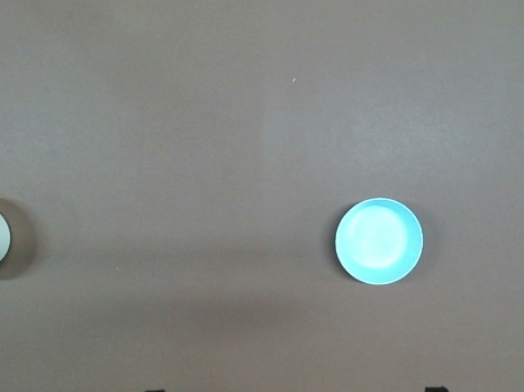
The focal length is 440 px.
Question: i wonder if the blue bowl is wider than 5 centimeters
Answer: yes

